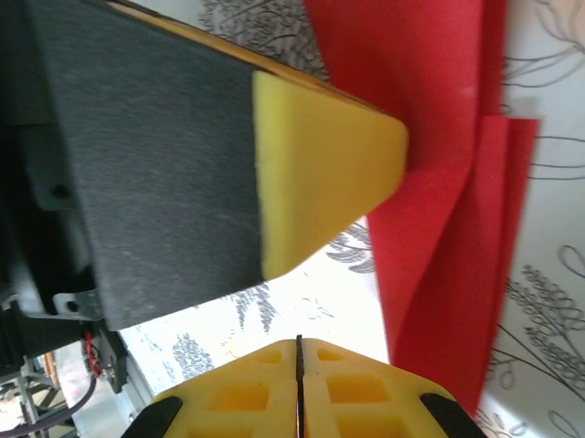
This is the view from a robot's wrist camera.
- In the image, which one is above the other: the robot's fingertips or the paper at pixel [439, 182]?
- The paper at pixel [439, 182]
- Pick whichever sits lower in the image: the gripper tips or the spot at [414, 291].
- The gripper tips
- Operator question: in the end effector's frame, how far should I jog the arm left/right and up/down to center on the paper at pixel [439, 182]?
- Right by 3.2 centimeters / up by 4.5 centimeters
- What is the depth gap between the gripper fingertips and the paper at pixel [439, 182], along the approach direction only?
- 0.7 centimeters
